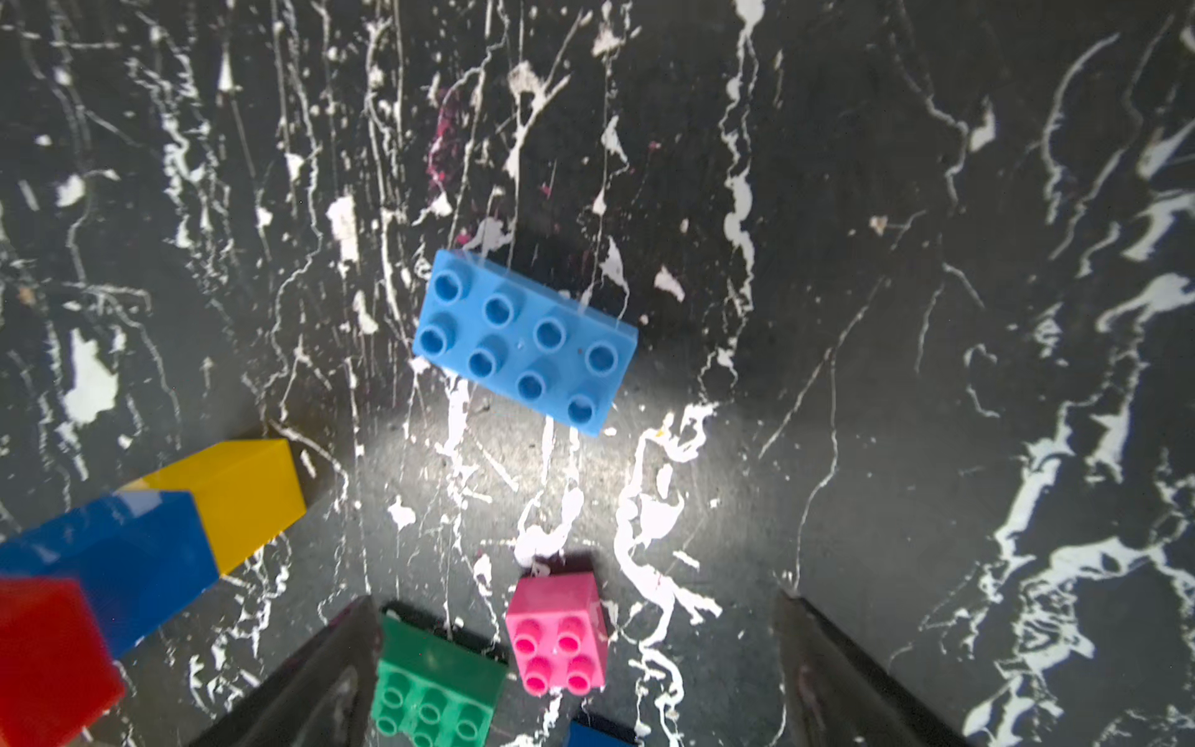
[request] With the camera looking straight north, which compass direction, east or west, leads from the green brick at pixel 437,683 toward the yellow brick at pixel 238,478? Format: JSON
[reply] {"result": "west"}
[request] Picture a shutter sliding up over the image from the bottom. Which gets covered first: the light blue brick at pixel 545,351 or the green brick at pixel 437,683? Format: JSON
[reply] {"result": "the green brick"}
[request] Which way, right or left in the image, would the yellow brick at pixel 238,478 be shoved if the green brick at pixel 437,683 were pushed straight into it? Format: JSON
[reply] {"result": "left"}
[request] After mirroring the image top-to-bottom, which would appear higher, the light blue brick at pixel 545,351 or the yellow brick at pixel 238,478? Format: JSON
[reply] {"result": "the yellow brick"}
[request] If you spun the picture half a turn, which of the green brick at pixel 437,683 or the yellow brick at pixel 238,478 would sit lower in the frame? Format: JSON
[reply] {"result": "the yellow brick"}
